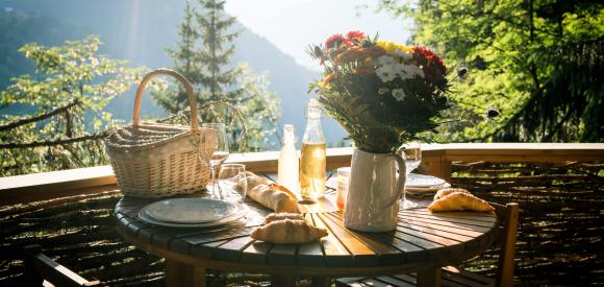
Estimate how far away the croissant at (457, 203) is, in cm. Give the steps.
Edges: (427, 207), (494, 207)
Real size: about 20.5 cm
Size in the image = 494 - 427 = 67 px
Focal length: about 530 px
Distance from the camera = focal length * real size / size in the image = 530 * 20.5 / 67 = 162.2 cm
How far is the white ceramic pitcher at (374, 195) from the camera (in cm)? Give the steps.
Edges: (380, 153), (368, 232)
Real size: about 20.9 cm
Size in the image = sqrt((380 - 368)^2 + (232 - 153)^2) = 80 px
Distance from the camera = focal length * real size / size in the image = 530 * 20.9 / 80 = 138.5 cm
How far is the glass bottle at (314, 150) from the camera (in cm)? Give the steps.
Edges: (313, 99), (312, 201)
Real size: about 34.2 cm
Size in the image = sqrt((313 - 312)^2 + (201 - 99)^2) = 102 px
Distance from the camera = focal length * real size / size in the image = 530 * 34.2 / 102 = 177.7 cm
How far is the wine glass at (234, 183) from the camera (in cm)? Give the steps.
Edges: (232, 163), (232, 201)
Real size: about 11.9 cm
Size in the image = 201 - 163 = 38 px
Distance from the camera = focal length * real size / size in the image = 530 * 11.9 / 38 = 166.0 cm
